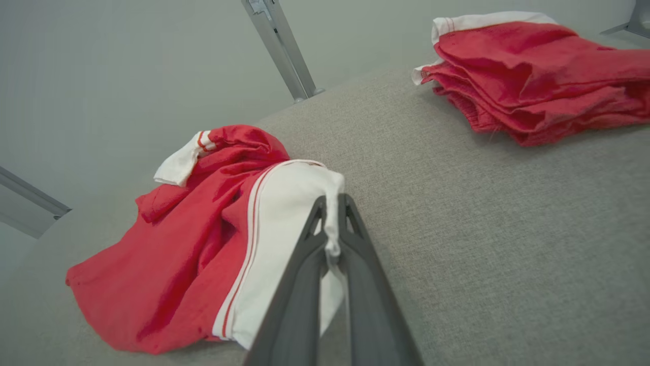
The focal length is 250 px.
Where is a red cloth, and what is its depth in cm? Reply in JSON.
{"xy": [152, 285], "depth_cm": 20.4}
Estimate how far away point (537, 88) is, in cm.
16.1
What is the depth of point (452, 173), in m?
0.204
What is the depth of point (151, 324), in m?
0.184
